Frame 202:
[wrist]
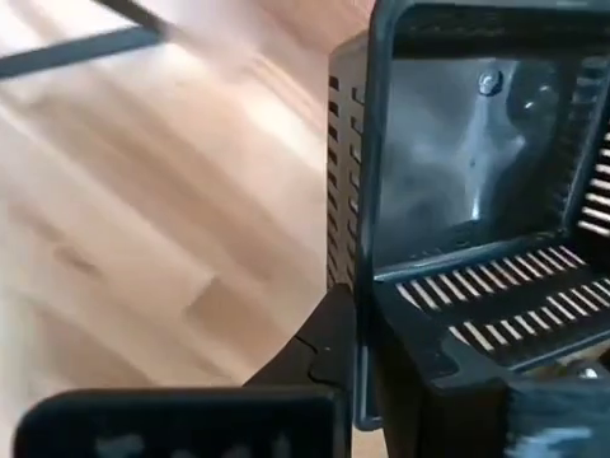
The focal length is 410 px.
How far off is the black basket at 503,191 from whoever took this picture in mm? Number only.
168

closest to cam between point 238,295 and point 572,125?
point 572,125

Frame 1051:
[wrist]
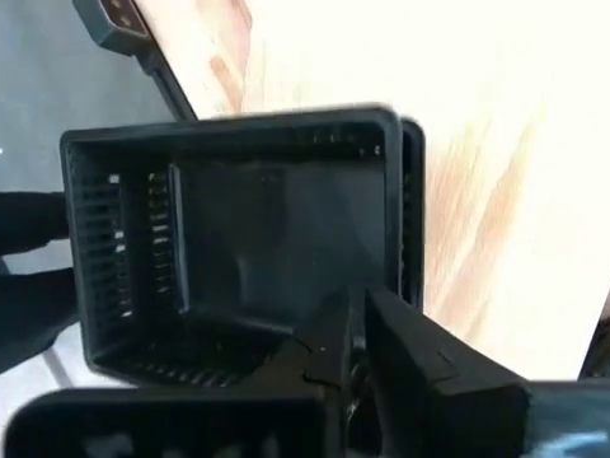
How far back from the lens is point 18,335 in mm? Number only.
798

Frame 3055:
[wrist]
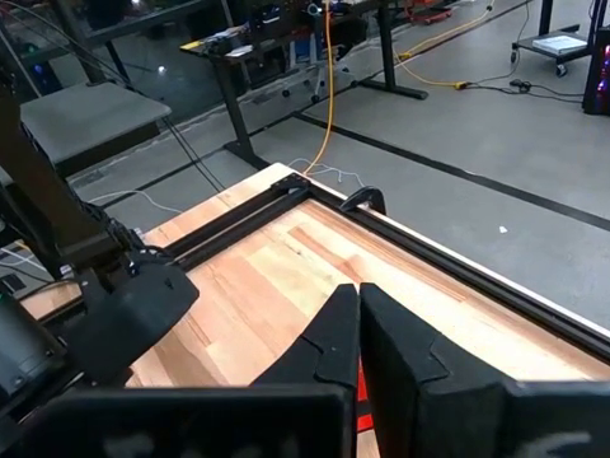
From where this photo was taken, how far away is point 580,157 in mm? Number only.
2267

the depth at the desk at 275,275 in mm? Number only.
668

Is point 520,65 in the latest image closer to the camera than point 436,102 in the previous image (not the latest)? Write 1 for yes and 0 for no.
0

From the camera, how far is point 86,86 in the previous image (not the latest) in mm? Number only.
1409

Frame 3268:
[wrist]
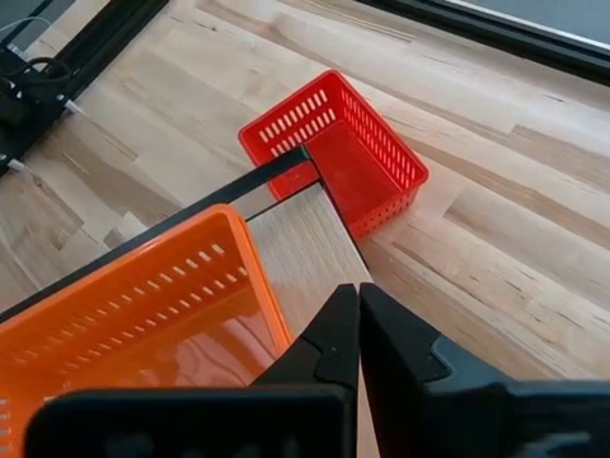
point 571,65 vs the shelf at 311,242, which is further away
point 571,65

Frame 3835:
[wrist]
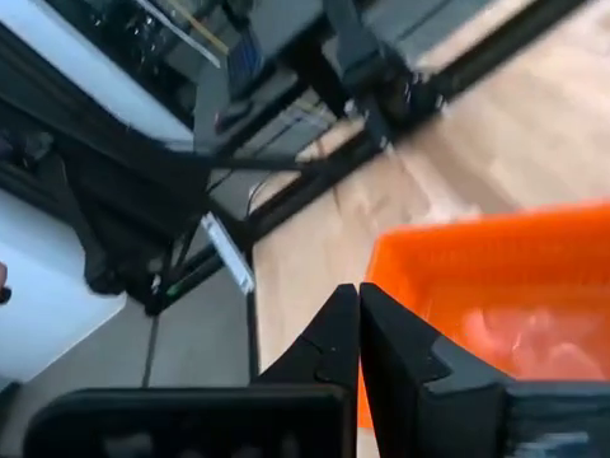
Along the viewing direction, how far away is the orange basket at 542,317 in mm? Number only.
239

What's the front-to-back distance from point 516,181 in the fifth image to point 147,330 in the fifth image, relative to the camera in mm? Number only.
2163

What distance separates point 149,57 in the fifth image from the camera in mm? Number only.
4005

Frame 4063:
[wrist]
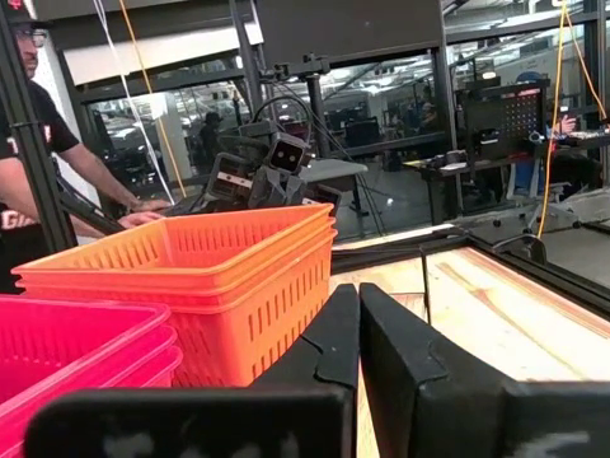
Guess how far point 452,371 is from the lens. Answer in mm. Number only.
61

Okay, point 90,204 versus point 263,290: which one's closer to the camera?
point 263,290

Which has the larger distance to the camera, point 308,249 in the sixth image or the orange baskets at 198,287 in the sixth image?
point 308,249 in the sixth image

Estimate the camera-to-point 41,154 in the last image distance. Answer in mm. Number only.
694

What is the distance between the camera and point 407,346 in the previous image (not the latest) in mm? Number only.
70

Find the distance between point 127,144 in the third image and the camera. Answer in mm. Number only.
1015

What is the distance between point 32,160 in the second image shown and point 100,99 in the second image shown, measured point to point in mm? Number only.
396

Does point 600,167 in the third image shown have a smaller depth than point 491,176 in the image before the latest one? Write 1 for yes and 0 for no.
0

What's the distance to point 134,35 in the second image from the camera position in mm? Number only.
371

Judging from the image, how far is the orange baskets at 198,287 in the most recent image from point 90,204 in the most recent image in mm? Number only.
670

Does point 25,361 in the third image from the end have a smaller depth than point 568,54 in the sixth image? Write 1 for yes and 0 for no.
1

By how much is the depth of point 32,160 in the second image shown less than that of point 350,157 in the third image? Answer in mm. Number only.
1304

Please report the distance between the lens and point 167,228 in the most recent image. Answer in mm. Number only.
317

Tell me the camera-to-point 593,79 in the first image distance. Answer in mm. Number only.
158

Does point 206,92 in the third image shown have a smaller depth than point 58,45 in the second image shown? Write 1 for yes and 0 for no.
0

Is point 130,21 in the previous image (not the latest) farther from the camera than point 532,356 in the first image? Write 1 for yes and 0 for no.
1

